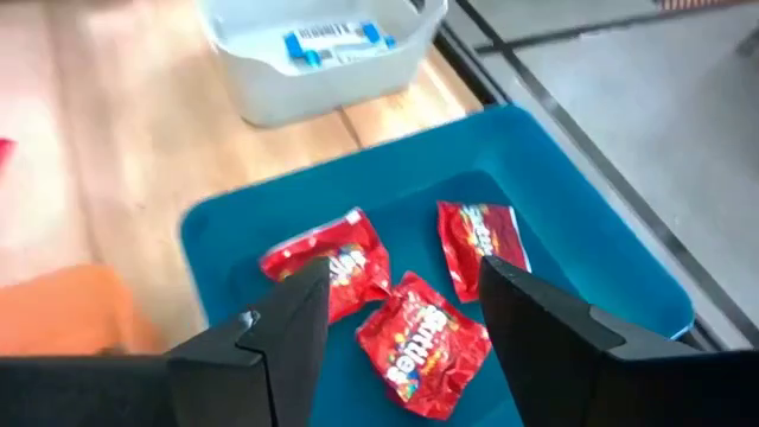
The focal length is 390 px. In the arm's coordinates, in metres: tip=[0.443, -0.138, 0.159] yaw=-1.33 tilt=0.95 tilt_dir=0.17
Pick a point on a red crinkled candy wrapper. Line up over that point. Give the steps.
Red crinkled candy wrapper: at (425, 344)
Going straight down, the gripper lands at: (368, 380)
Offset right in the picture: about 0.035 m
Offset up in the picture: about 0.020 m
Picture right, in the arm's axes = (cos(yaw), sin(yaw)) = (cos(-1.33), sin(-1.33)) = (0.238, -0.971)
Picture up, in the arm's axes = (-sin(yaw), cos(yaw)) = (0.971, 0.238)
Move = offset right * picture right + offset up * picture up = 0.035 * (0.238, -0.971) + 0.020 * (0.971, 0.238) = (0.028, -0.029) m
Goal = tip + move = (0.443, -0.138) + (0.028, -0.029) = (0.471, -0.167) m
Length of the move = sqrt(0.028^2 + (-0.029)^2) = 0.040 m
Lined up before moving (within 0.02 m)? 0.040 >= 0.02, so no
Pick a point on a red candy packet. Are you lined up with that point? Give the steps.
Red candy packet: at (478, 230)
Going straight down, the gripper lands at: (368, 380)
Offset right in the picture: about 0.081 m
Offset up in the picture: about 0.106 m
Picture right, in the arm's axes = (cos(yaw), sin(yaw)) = (cos(-1.33), sin(-1.33)) = (0.238, -0.971)
Picture up, in the arm's axes = (-sin(yaw), cos(yaw)) = (0.971, 0.238)
Move = offset right * picture right + offset up * picture up = 0.081 * (0.238, -0.971) + 0.106 * (0.971, 0.238) = (0.122, -0.053) m
Goal = tip + move = (0.443, -0.138) + (0.122, -0.053) = (0.565, -0.191) m
Length of the move = sqrt(0.122^2 + (-0.053)^2) = 0.133 m
Lined up (within 0.02 m)? 0.133 >= 0.02, so no
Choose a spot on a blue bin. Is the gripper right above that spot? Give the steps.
Blue bin: at (486, 159)
Going straight down, the gripper lands at: (368, 380)
Offset right in the picture: about 0.096 m
Offset up in the picture: about 0.174 m
Picture right, in the arm's axes = (cos(yaw), sin(yaw)) = (cos(-1.33), sin(-1.33)) = (0.238, -0.971)
Picture up, in the arm's axes = (-sin(yaw), cos(yaw)) = (0.971, 0.238)
Move = offset right * picture right + offset up * picture up = 0.096 * (0.238, -0.971) + 0.174 * (0.971, 0.238) = (0.192, -0.052) m
Goal = tip + move = (0.443, -0.138) + (0.192, -0.052) = (0.635, -0.190) m
Length of the move = sqrt(0.192^2 + (-0.052)^2) = 0.199 m
Lined up (within 0.02 m)? 0.199 >= 0.02, so no
